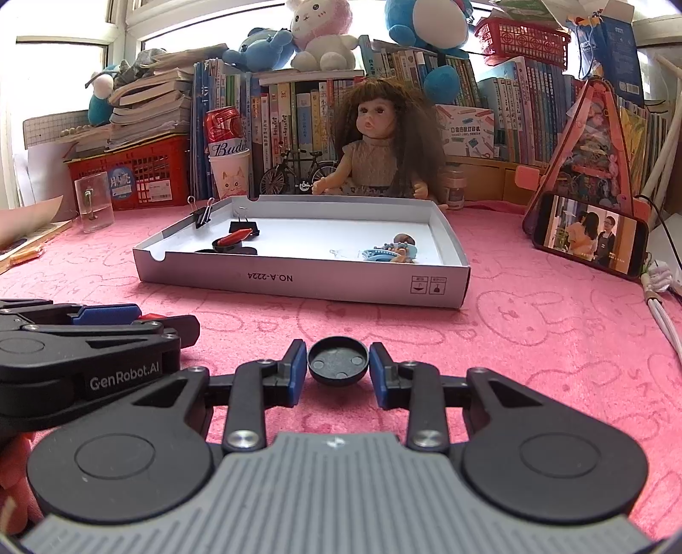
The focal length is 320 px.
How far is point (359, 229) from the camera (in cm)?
40.1
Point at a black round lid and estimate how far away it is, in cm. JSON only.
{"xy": [337, 360], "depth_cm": 15.3}
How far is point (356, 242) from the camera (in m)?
0.36
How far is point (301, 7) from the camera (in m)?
0.53
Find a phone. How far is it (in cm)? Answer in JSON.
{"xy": [600, 237], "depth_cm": 29.8}
